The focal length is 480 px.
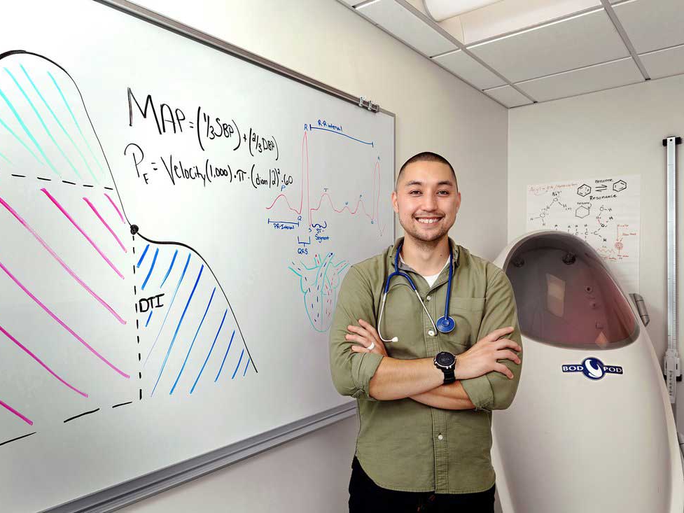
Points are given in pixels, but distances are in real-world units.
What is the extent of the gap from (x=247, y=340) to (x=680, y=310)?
2.29 m

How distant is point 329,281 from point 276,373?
0.37 meters

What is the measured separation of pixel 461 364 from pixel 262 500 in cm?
76

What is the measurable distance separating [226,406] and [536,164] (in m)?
2.39

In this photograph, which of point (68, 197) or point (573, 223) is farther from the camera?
point (573, 223)

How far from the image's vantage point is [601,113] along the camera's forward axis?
2.67m

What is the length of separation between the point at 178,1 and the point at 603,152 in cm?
239

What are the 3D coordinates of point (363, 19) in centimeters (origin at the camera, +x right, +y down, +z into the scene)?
(9, -92, 185)

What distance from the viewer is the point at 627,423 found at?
5.94 ft

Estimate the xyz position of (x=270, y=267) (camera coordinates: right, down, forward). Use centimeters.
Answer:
(-22, 3, 146)

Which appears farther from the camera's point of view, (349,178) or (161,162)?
(349,178)

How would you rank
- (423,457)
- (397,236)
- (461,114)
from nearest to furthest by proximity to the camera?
(423,457) < (397,236) < (461,114)

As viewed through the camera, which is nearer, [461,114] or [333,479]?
[333,479]

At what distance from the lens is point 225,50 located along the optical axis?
133cm

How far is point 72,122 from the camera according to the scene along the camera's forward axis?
1.03 meters

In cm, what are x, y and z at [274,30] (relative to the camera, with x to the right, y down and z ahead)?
(-21, -70, 148)

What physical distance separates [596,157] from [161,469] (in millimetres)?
2658

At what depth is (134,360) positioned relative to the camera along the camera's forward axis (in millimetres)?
1134

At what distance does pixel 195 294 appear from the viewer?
1.26 meters

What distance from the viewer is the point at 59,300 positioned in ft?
3.31

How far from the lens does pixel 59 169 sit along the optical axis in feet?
3.30

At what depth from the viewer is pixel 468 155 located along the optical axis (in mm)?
2582

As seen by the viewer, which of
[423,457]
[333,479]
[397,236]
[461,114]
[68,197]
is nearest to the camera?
[68,197]
